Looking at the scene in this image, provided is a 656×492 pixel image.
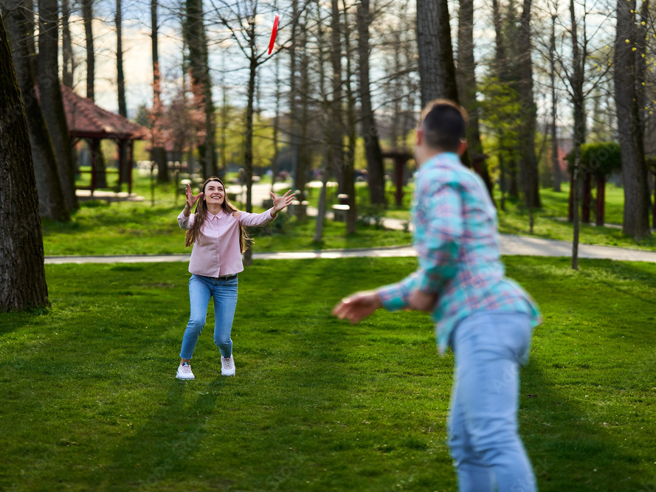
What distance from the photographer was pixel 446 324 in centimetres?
279

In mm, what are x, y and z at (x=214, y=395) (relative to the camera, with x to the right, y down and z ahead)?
(-952, 1255, 5641)

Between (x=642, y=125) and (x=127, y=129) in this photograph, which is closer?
(x=642, y=125)

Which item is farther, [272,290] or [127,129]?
[127,129]

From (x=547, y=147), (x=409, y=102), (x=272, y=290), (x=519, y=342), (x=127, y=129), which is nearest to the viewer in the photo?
(x=519, y=342)

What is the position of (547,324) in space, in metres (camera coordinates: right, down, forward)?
(2.87, 1.02, 8.83)

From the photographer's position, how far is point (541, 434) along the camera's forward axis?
187 inches

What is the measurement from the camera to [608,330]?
851cm

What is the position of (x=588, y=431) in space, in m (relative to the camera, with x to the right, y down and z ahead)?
(1.87, 1.33, 4.84)

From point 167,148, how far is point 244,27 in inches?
1069

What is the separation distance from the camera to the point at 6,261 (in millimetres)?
8009

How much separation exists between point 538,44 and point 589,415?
9.01 metres

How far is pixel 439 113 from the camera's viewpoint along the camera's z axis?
2855mm

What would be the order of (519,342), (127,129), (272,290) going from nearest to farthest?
(519,342) < (272,290) < (127,129)

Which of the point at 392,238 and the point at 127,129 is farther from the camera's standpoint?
the point at 127,129

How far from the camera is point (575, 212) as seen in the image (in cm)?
1278

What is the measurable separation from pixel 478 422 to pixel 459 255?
664mm

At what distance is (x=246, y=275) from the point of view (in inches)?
482

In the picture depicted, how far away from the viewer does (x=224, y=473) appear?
13.3ft

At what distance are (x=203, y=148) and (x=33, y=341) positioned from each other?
88.1 ft

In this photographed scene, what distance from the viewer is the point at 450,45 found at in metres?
10.2

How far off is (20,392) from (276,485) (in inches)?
112

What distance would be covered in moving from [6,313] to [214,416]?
4.24 metres
